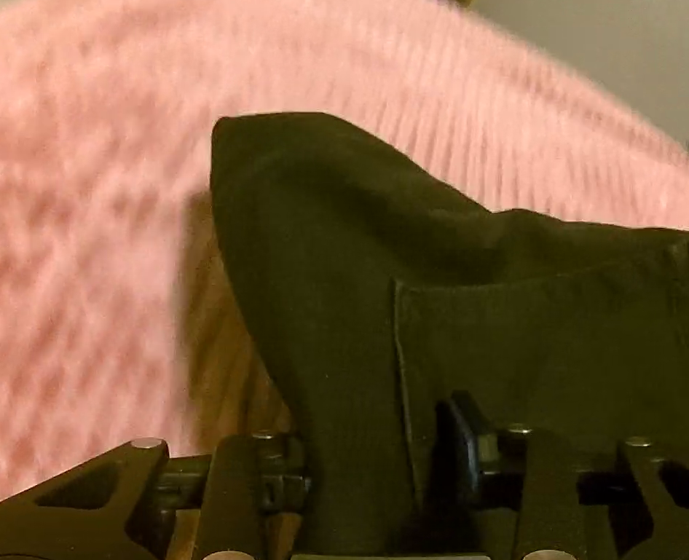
**Question:** i need the depth for the pink bedspread located at (22, 230)
[centimetres]
**Answer:** 21.8 centimetres

**Question:** In terms of depth, which comes first from the camera: point (83, 497) or point (337, 288)?
**Answer:** point (83, 497)

**Question:** How distant is point (83, 497) from the pink bedspread located at (22, 230) (centimetres)?
**Answer:** 18.1 centimetres

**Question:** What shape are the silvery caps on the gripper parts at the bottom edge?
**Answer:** Round.

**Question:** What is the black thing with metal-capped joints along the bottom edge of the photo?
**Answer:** A gripper.

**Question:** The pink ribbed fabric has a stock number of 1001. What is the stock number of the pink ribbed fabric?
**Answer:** The pink ribbed fabric's stock number is 1001.

**Question:** How far does point (105, 299) sit from point (210, 59) (centimetres)?
**Answer:** 19.5 centimetres

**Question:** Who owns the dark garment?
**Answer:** Can't tell from the photo.

